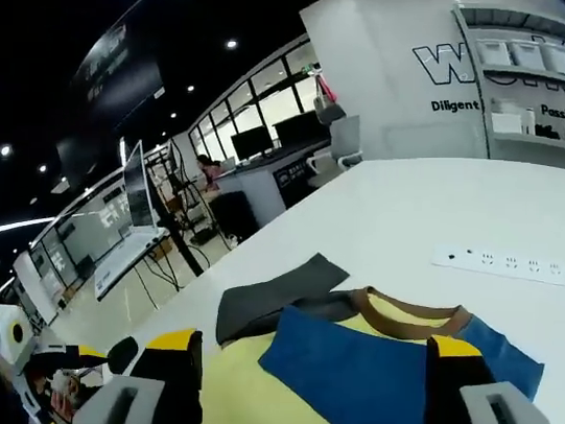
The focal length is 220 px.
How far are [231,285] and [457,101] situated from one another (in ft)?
8.212

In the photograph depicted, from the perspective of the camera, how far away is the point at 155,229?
0.495m

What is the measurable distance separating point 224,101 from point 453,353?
5.478 meters

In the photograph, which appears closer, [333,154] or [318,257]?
[318,257]

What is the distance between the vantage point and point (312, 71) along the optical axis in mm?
2933

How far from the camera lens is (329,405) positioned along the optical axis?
14.2 cm

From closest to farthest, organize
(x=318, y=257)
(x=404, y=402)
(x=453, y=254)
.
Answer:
(x=404, y=402), (x=453, y=254), (x=318, y=257)

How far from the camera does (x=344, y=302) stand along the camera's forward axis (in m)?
0.261

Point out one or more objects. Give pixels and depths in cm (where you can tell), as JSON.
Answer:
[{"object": "white power strip", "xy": [511, 267]}, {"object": "grey sleeve", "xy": [269, 293], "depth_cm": 32.4}, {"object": "blue sleeve", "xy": [359, 368], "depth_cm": 16.5}]

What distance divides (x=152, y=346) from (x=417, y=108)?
8.503 feet

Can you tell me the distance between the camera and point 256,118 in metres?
4.206

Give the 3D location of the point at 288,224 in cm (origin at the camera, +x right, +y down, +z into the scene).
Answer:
(1.7, 3.2, 58.6)

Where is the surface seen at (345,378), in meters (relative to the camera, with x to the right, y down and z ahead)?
(0.057, 0.161, 0.162)

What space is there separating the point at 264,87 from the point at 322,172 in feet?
8.482

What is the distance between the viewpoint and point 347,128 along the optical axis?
1951 millimetres

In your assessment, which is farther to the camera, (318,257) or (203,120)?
(203,120)

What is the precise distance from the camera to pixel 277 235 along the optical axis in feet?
1.781

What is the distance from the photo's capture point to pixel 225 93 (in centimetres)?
436.6
